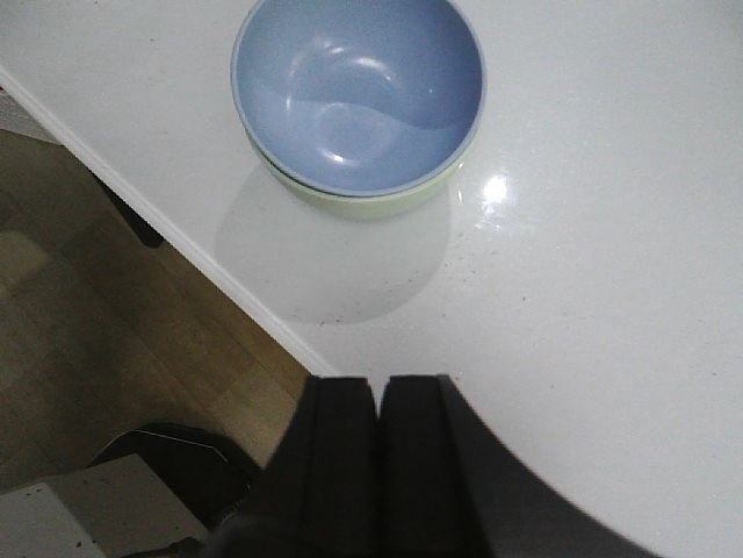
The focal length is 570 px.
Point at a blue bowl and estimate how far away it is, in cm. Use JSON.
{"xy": [360, 93], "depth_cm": 35.8}
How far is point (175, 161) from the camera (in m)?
0.376
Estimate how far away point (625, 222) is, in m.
0.348
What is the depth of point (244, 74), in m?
0.305
